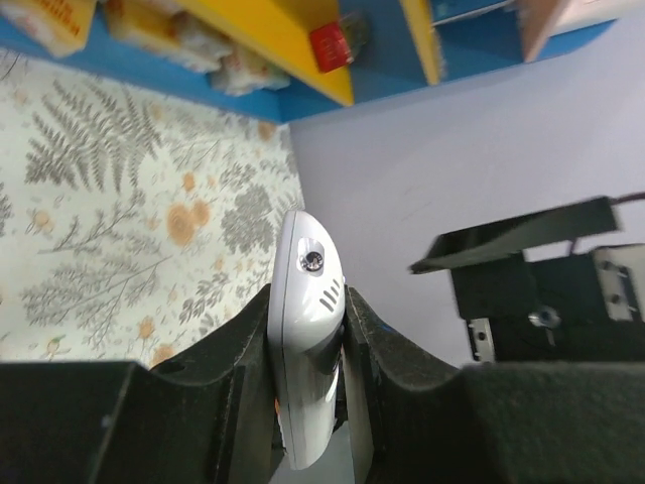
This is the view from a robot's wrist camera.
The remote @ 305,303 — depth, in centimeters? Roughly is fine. About 11 cm.
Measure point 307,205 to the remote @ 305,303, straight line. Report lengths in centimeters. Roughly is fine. About 72 cm.
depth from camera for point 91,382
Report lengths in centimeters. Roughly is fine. About 3 cm.
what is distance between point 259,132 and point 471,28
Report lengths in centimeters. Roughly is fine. About 35 cm.
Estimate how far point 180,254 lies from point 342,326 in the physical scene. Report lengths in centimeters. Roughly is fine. About 34 cm.
